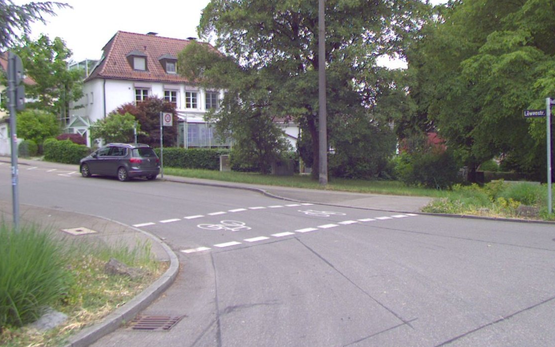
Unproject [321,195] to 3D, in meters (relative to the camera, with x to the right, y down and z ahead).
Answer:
(1.53, 0.72, 17.34)

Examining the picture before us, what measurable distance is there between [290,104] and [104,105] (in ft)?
71.6

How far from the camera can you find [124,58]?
136 feet

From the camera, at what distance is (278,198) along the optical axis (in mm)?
16302

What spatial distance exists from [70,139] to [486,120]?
26.5 meters

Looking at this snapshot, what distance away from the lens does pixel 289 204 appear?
15.0m

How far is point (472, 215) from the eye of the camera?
12754 millimetres

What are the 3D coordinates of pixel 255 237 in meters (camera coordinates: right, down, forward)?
(-0.44, 1.21, 9.82)

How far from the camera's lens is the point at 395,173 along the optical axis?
35112 mm

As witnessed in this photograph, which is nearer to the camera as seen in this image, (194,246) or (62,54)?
(194,246)

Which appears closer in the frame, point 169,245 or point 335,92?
point 169,245

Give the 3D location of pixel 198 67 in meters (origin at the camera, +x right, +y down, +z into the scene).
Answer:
(-4.12, -5.32, 25.65)

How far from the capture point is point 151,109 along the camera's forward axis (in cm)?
3642

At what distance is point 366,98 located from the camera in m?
23.7

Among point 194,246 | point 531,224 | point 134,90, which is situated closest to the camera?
point 194,246

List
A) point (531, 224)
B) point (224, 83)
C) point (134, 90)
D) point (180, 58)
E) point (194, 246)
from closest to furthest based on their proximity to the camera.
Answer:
point (194, 246) → point (531, 224) → point (224, 83) → point (180, 58) → point (134, 90)

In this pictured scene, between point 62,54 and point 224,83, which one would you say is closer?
point 224,83

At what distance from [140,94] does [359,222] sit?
32644 millimetres

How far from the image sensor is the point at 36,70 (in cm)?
3878

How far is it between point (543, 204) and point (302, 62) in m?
16.2

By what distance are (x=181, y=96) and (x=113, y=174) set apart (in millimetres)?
21678

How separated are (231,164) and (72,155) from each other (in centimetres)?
1063

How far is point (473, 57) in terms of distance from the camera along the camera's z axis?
1000 inches
